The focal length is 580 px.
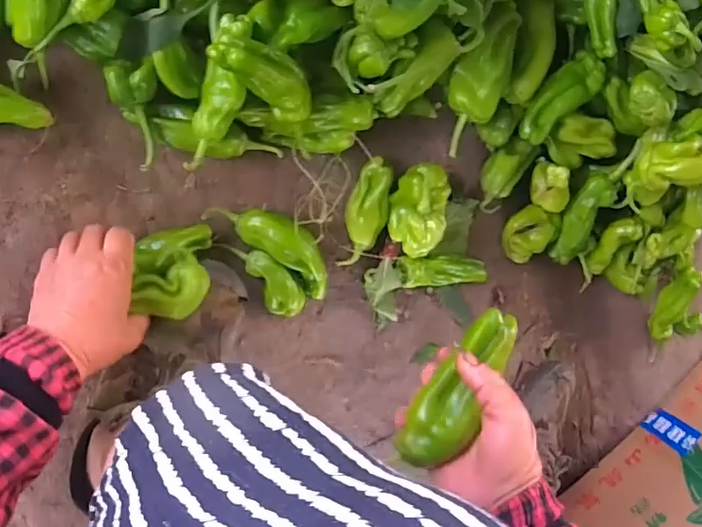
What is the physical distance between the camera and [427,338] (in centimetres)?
59.5

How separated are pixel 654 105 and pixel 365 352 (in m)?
0.378

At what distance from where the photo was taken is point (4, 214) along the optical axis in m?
0.411

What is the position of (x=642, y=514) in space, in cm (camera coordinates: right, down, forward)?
(37.1, 28.2, 59.5)

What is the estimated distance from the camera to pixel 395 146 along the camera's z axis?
20.93 inches

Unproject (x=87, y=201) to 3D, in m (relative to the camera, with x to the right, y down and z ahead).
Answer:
(-0.214, -0.054, 0.442)

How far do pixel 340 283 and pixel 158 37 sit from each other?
276mm

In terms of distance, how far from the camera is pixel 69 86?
16.53 inches

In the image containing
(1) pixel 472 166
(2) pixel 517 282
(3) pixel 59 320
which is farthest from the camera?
(2) pixel 517 282

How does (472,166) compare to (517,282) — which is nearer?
(472,166)

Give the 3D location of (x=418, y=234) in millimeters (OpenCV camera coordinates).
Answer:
(59, -26, 504)

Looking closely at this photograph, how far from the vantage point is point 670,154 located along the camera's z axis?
484 millimetres

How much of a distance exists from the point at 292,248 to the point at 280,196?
5.5cm

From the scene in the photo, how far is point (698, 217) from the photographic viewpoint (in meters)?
0.558

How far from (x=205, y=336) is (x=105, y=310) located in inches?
4.30

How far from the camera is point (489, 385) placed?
0.353 meters

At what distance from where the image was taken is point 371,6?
1.256 ft

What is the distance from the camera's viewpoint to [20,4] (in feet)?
1.139

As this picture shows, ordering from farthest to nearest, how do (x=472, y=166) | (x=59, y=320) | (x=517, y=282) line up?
(x=517, y=282) > (x=472, y=166) > (x=59, y=320)

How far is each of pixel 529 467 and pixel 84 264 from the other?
1.090ft

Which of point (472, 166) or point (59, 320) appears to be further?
point (472, 166)

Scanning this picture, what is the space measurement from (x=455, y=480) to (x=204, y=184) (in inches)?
12.64
